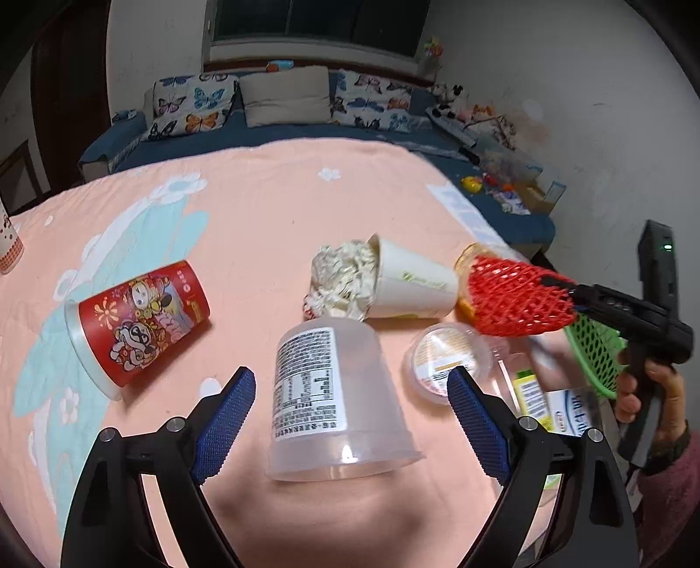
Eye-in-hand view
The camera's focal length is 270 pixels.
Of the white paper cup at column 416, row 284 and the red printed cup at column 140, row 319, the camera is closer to the red printed cup.
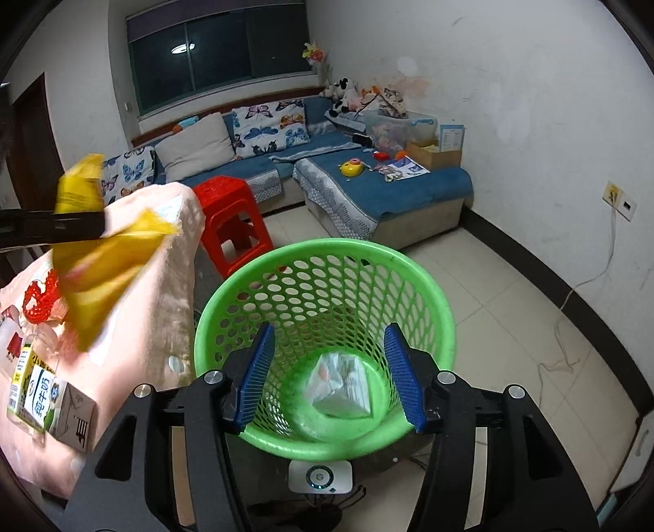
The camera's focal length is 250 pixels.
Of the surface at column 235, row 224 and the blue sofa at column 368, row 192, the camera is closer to the blue sofa at column 368, row 192.
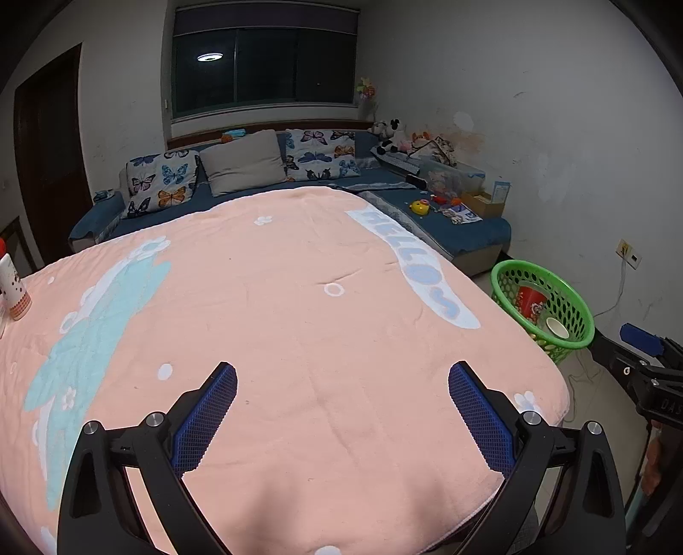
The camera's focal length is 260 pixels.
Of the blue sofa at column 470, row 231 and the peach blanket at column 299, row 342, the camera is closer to the peach blanket.
